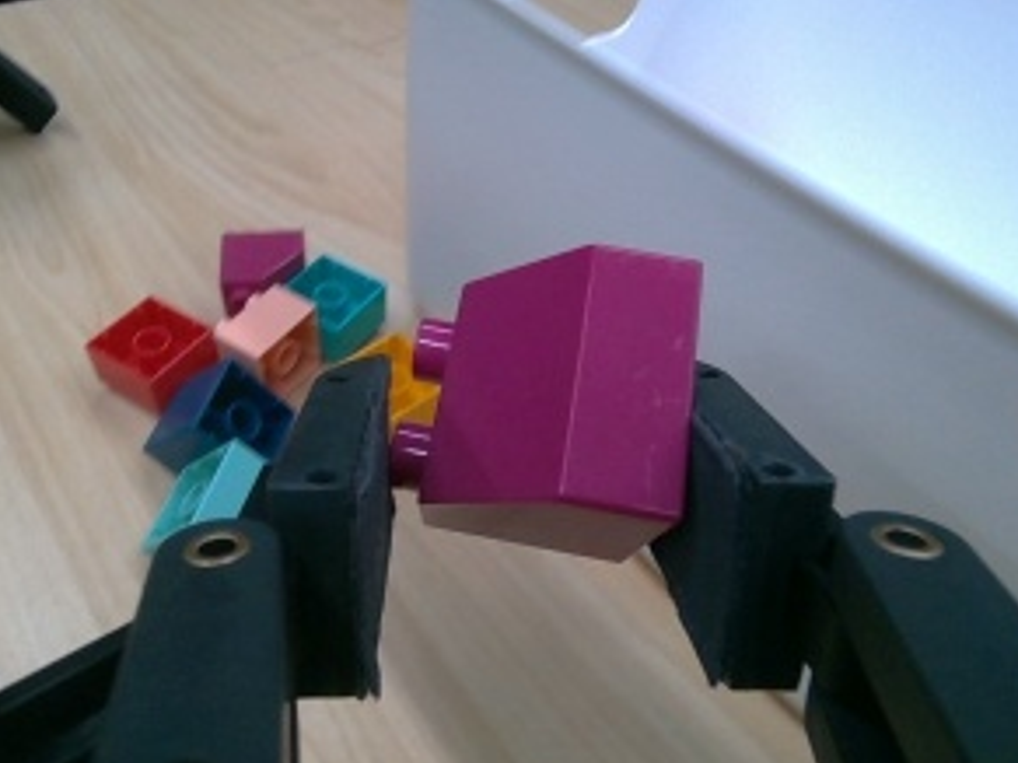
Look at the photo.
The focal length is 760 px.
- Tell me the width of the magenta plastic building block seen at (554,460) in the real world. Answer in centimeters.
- 3.1 cm
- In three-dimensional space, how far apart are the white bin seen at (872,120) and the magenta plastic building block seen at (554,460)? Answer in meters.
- 0.281 m
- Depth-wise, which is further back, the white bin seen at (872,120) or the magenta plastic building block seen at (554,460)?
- the white bin
